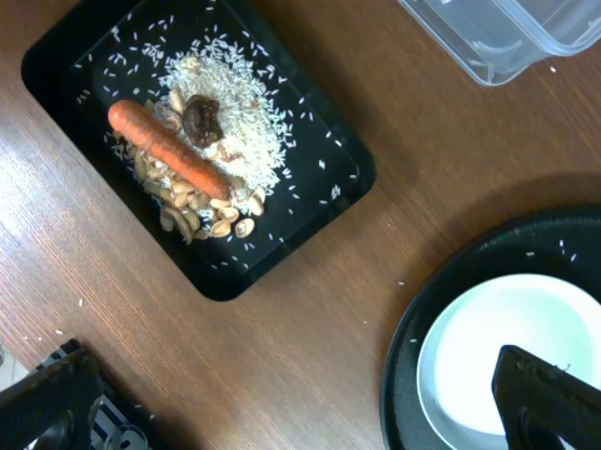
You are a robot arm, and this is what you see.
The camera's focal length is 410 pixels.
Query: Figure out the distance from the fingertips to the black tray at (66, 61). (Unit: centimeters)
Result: 38.6 cm
